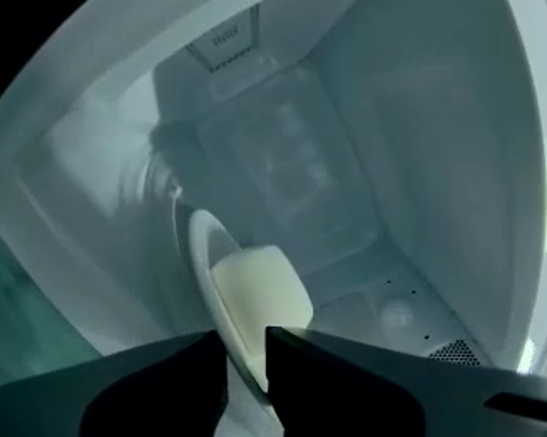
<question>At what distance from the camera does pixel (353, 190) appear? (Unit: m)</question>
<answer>0.354 meters.</answer>
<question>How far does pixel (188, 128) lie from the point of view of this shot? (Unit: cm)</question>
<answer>27.1 centimeters.</answer>
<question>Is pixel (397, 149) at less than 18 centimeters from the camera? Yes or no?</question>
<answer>No.</answer>
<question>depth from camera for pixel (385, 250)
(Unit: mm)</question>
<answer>358 millimeters.</answer>
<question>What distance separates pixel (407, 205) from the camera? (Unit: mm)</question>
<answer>284 millimeters.</answer>
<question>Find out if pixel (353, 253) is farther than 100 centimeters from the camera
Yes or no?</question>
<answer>No.</answer>
